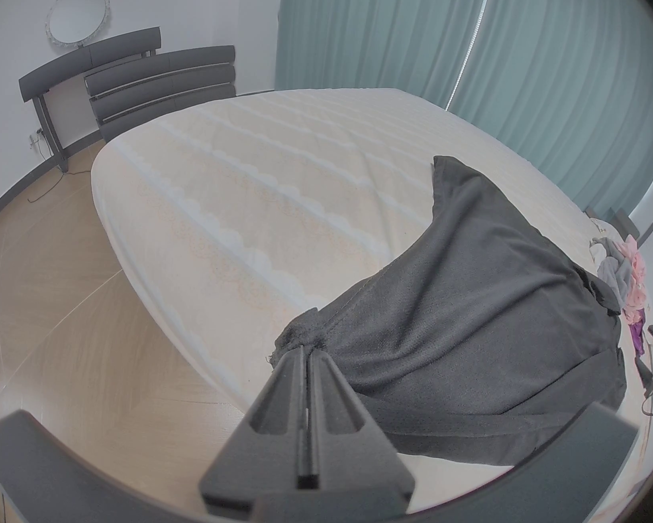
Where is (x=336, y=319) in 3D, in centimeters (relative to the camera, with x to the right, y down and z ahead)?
(0.6, 3.3, 11.7)

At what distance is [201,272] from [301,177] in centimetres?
13.9

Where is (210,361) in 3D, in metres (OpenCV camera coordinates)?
(-0.076, 0.068, 0.118)

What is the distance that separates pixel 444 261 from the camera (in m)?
0.162

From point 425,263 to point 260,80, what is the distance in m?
2.347

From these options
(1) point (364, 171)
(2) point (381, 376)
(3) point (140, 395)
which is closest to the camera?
(2) point (381, 376)

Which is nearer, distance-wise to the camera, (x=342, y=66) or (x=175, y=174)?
(x=175, y=174)

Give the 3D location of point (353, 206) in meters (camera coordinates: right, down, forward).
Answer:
(0.027, -0.054, 0.198)

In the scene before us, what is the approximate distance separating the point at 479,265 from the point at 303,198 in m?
0.174

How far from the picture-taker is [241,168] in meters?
0.200

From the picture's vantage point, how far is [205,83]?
1142mm

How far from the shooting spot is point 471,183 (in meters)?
0.232

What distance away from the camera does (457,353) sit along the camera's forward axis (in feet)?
0.384

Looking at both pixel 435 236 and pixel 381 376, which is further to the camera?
pixel 435 236

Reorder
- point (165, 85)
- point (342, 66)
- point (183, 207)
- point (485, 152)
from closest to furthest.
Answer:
point (183, 207) < point (485, 152) < point (165, 85) < point (342, 66)

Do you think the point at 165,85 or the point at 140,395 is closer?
the point at 140,395

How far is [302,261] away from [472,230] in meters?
0.178

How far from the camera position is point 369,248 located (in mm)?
171

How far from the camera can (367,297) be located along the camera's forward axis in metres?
0.126

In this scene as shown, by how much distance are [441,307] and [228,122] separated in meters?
0.372

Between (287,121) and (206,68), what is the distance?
1.716m

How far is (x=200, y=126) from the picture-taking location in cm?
24.5

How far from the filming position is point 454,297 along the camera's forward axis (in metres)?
0.140
